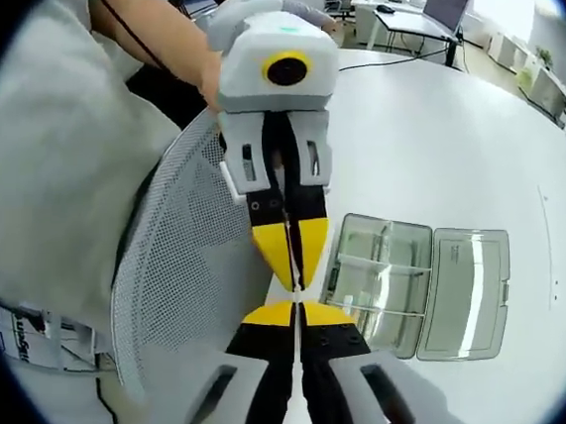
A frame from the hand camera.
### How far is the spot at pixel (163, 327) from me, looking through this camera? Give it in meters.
Depth: 0.191 m.

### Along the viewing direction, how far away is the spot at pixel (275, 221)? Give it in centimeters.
It's roughly 12.9 cm from the lens.

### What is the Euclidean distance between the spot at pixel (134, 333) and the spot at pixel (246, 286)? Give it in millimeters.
Roughly 172 mm.

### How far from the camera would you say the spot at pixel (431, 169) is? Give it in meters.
I'd say 0.288 m.

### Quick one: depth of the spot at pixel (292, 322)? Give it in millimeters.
The spot at pixel (292, 322) sits about 83 mm away.

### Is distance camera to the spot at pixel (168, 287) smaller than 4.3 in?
Nope

